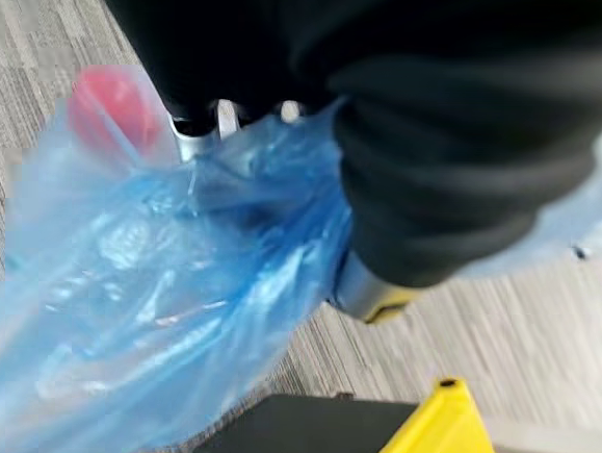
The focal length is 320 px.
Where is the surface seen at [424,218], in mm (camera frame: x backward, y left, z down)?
(-66, -25, -2)

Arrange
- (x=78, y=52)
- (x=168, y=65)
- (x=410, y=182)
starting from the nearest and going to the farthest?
1. (x=410, y=182)
2. (x=168, y=65)
3. (x=78, y=52)

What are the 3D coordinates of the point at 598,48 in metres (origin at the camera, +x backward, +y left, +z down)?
(-0.039, -0.036, -0.022)

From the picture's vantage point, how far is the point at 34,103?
523mm

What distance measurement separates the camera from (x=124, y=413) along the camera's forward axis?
0.360 feet

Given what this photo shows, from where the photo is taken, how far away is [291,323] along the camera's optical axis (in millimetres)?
115

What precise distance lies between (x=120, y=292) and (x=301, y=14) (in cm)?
11.1

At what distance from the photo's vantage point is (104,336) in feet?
0.37

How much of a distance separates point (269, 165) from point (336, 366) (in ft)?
2.15

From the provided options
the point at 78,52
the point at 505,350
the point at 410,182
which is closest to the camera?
the point at 410,182

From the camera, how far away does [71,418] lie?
113mm

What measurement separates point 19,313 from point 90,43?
62.9cm

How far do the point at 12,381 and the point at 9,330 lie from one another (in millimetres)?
19

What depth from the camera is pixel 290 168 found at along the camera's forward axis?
0.402ft

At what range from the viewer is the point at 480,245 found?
70mm

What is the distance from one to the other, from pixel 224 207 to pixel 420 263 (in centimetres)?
8.2

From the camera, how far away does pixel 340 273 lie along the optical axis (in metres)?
0.10

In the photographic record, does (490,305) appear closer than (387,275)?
No

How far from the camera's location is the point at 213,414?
0.12 m

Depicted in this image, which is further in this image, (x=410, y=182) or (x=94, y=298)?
(x=94, y=298)

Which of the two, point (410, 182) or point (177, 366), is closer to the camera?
point (410, 182)

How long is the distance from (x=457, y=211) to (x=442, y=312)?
96.8cm

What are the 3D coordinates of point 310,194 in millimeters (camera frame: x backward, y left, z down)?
(-114, -3, -11)
